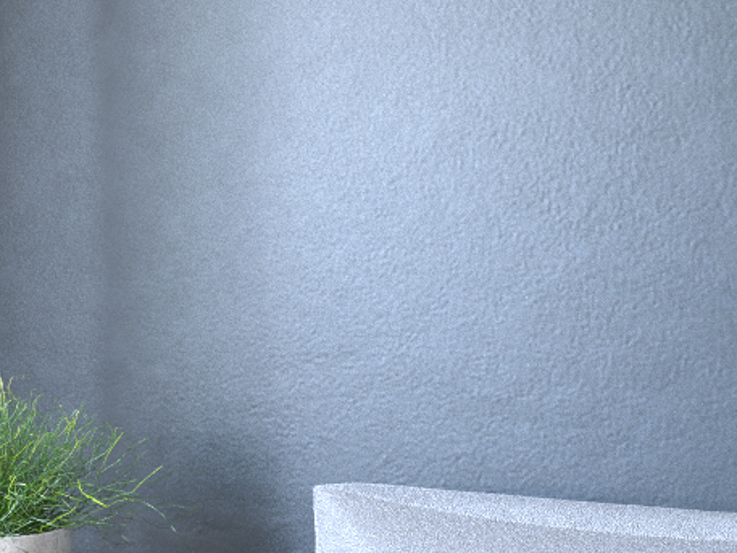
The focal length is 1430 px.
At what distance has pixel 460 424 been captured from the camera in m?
2.17

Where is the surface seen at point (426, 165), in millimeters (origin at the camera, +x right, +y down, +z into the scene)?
(87, -169, 2197)

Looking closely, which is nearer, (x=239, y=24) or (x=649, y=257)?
(x=649, y=257)

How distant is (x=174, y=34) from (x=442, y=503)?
3.12 feet

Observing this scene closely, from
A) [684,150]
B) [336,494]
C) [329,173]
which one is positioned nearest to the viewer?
[336,494]

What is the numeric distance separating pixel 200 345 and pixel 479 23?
69 cm

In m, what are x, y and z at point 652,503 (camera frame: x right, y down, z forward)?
(0.40, 0.32, 2.06)

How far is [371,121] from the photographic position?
2.23m

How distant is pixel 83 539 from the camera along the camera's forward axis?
8.02ft

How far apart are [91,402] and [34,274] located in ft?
0.82

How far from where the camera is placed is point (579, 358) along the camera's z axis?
6.90 ft

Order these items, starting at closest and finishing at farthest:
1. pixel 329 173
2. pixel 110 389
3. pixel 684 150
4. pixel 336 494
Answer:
pixel 336 494 < pixel 684 150 < pixel 329 173 < pixel 110 389

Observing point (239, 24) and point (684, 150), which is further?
point (239, 24)

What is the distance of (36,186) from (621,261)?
3.40ft

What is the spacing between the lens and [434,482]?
219 cm

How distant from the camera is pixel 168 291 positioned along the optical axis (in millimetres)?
2378

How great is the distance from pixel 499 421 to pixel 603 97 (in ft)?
1.63

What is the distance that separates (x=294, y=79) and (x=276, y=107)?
5 cm

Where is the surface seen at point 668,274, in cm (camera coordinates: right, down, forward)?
(42, 0, 205)

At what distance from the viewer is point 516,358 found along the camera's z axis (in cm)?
214

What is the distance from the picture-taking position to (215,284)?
92.3 inches

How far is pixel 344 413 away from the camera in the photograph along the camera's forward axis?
7.39 feet

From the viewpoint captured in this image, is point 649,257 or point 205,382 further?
point 205,382
